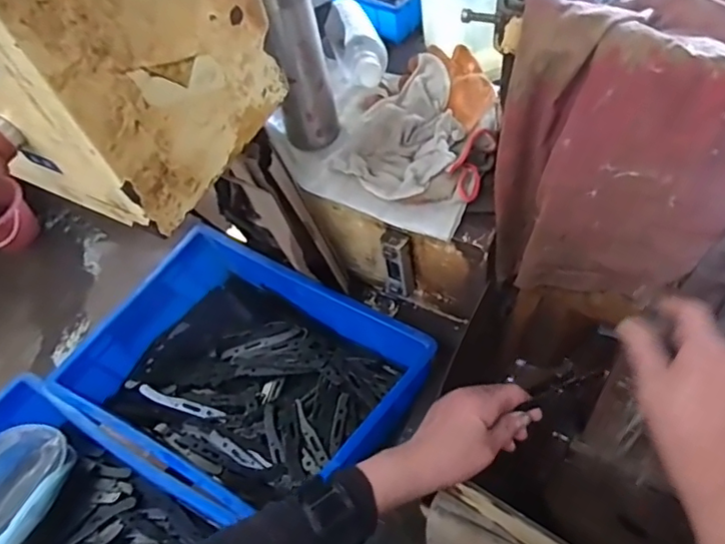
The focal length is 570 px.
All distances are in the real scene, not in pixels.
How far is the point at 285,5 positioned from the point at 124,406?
0.54 metres

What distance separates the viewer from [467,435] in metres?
0.45

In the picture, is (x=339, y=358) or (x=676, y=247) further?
(x=339, y=358)

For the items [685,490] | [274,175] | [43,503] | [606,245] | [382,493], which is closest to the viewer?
[685,490]

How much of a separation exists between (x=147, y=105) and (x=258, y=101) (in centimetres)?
12.6

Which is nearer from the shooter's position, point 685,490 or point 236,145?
point 685,490

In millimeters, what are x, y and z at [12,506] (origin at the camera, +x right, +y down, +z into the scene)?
(-413, 283, 707)

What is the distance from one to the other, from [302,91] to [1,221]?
1531 millimetres

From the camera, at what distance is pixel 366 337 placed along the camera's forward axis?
0.75 meters

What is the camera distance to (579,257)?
52.1 cm

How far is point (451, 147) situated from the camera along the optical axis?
0.64 m

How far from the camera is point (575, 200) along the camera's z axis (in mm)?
510

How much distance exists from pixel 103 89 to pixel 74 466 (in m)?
0.55

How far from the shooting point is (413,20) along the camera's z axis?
0.86 m

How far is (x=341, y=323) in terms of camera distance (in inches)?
30.28

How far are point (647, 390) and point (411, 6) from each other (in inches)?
26.54

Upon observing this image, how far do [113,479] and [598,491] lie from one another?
62.5 cm

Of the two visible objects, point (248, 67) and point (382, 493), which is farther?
point (248, 67)

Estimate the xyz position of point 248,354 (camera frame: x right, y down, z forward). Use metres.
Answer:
(-0.161, 0.123, 0.844)

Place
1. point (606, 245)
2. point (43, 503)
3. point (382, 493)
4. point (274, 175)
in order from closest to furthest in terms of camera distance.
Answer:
1. point (382, 493)
2. point (606, 245)
3. point (274, 175)
4. point (43, 503)

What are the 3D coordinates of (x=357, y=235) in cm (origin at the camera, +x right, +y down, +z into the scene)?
(-0.2, -4.4, 75.9)

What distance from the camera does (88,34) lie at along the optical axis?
401 mm

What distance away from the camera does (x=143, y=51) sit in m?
0.44
